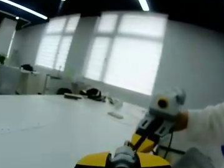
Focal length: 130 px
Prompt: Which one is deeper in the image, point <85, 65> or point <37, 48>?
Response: point <37, 48>

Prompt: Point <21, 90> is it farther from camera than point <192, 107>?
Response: yes

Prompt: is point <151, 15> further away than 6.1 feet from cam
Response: yes

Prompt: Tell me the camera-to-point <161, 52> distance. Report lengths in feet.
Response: 7.7 feet

